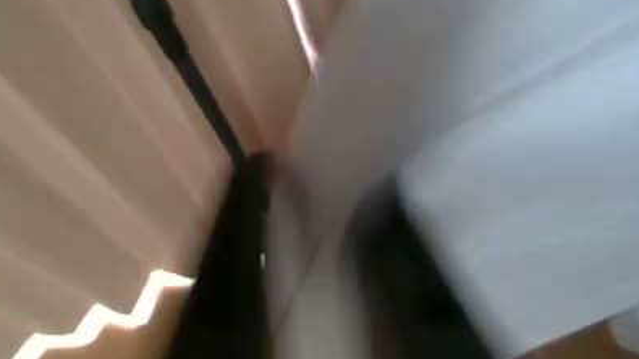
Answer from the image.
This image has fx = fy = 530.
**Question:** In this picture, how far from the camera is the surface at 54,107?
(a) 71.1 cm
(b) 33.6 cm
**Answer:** (a)

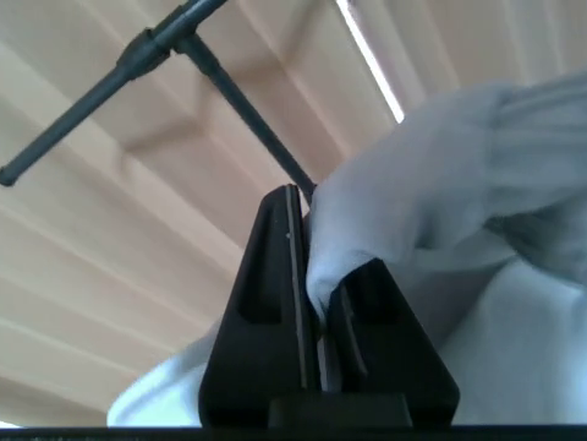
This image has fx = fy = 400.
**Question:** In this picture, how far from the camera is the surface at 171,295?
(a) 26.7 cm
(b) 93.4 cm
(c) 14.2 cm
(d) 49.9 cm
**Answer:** (b)

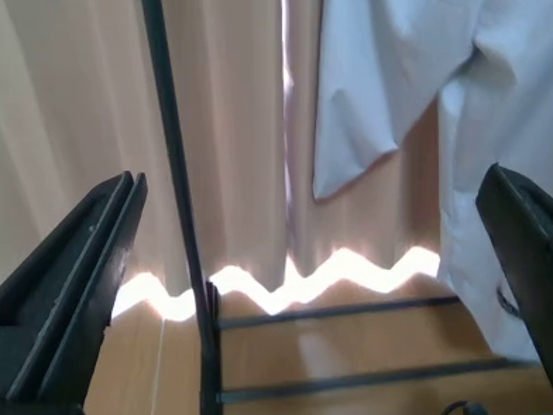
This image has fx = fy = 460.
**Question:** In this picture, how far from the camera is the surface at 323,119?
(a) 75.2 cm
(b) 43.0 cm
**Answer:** (a)

